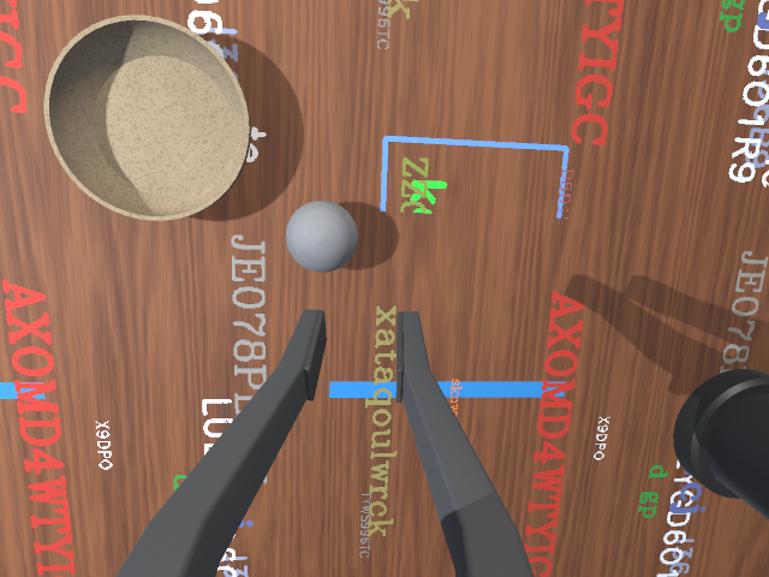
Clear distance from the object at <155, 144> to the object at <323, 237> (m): 0.034 m
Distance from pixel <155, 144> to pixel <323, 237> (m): 0.108 m
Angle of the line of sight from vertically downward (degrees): 13 degrees
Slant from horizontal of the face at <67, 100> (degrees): 69 degrees
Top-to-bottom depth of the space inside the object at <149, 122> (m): 0.022 m
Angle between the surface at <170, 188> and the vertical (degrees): 90 degrees
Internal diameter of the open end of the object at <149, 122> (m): 0.092 m
